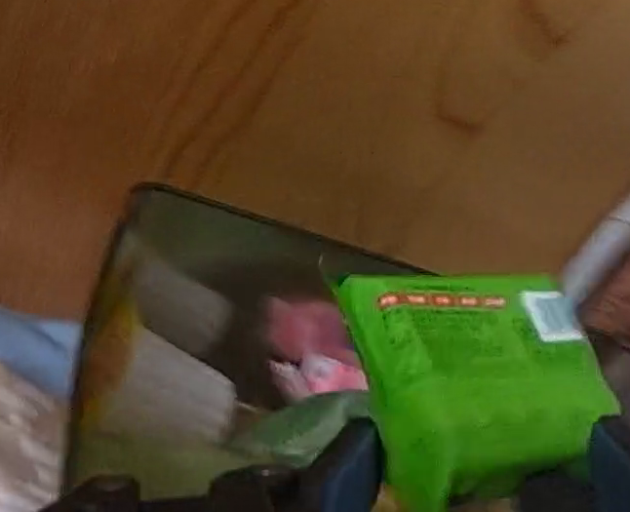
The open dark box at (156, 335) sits 17.2 cm from the camera.
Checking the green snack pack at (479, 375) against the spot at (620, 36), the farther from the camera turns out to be the spot at (620, 36).
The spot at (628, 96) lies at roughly 26.5 cm from the camera.
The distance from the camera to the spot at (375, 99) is 26.4 cm.
